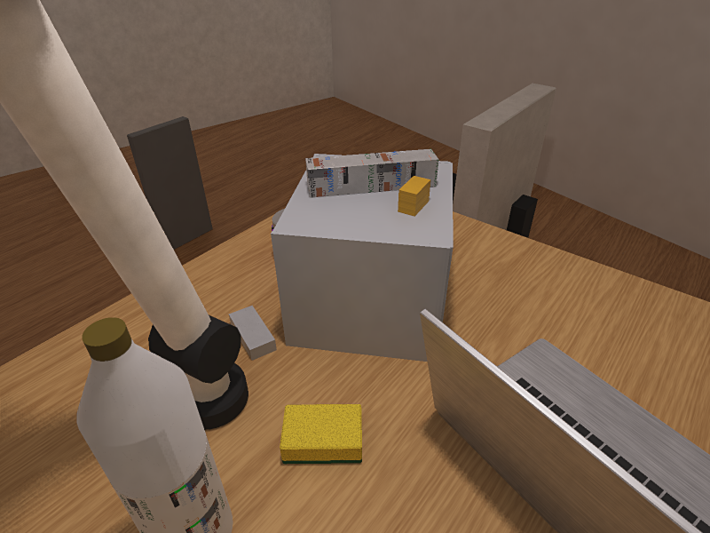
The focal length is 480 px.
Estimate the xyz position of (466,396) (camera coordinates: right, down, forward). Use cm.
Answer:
(12.5, 14.6, 53.8)

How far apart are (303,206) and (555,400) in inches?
17.56

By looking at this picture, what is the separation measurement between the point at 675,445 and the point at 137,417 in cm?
63.0

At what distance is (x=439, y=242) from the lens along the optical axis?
2.028 ft

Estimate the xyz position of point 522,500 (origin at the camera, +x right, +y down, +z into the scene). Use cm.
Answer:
(19.7, 27.5, 56.4)

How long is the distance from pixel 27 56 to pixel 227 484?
1.594 ft

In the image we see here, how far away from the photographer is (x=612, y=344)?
2.502ft

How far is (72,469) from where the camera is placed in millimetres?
600

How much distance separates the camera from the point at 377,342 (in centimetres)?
72.9

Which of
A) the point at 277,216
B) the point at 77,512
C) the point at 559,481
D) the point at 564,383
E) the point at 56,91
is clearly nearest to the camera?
the point at 56,91

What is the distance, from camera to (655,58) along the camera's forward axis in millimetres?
2343

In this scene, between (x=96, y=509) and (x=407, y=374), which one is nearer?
(x=96, y=509)

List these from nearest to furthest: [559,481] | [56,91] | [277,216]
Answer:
1. [56,91]
2. [559,481]
3. [277,216]

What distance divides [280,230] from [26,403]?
441 mm

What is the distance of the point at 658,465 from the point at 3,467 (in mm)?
813

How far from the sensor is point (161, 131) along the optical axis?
2269 millimetres

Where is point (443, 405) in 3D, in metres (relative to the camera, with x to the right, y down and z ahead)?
(0.115, 0.180, 0.623)

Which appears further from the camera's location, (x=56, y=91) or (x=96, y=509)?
(x=96, y=509)

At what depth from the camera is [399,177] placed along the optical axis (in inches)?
28.36

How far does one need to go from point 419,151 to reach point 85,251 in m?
2.408

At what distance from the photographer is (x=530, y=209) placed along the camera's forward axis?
2159mm

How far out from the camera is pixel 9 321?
7.046 feet
